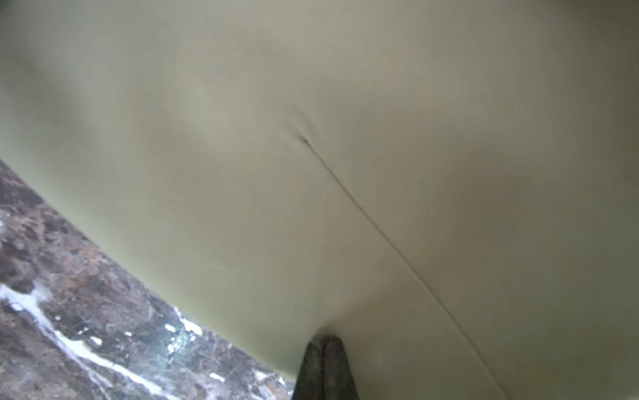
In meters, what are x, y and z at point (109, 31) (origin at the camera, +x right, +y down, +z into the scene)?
(-0.060, -0.045, 0.079)

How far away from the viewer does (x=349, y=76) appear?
0.246 ft

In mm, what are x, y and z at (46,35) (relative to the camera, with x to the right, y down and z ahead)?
(-80, -45, 82)

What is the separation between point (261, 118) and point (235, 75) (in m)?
0.013

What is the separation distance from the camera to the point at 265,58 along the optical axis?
76mm

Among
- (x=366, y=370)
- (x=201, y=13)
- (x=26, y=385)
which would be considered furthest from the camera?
(x=26, y=385)

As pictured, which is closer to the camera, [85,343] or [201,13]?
[201,13]

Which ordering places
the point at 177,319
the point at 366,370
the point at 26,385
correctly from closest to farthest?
the point at 366,370, the point at 177,319, the point at 26,385

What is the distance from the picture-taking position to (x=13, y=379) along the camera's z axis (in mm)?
150

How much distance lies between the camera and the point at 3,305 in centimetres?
13.5

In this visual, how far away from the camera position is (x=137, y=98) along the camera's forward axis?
0.271 feet

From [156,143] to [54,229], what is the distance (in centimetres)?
7.4

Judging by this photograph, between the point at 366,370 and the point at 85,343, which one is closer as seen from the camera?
the point at 366,370

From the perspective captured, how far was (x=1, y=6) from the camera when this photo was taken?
82 mm

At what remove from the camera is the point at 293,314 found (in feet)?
0.320

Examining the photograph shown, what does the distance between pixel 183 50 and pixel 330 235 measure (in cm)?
6.6

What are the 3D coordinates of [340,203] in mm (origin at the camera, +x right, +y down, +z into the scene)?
(7, 1, 84)

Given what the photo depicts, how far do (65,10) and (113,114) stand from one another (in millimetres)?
28

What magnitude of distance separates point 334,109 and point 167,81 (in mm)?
49

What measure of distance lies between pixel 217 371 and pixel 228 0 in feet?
0.441

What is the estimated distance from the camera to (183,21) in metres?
0.076

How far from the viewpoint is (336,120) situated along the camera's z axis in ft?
0.257
